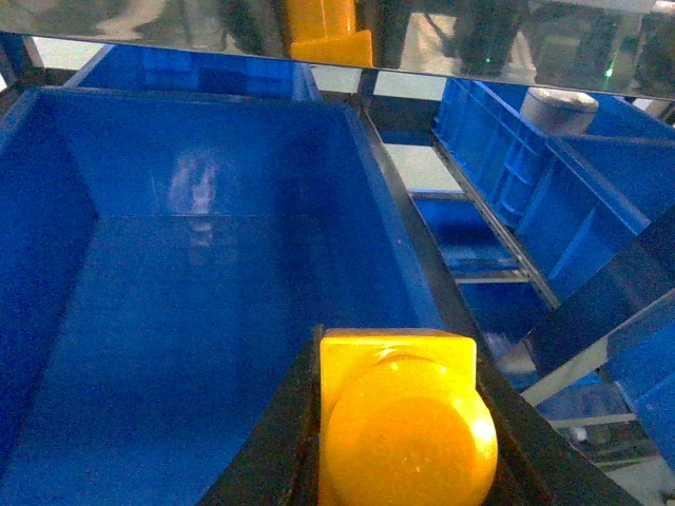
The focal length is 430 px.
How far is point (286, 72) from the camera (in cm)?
82.8
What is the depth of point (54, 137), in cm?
46.8
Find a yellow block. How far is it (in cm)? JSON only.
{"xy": [408, 438], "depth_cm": 6.5}
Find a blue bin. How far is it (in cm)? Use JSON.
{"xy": [184, 232], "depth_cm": 56.7}
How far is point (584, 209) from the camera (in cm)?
54.9
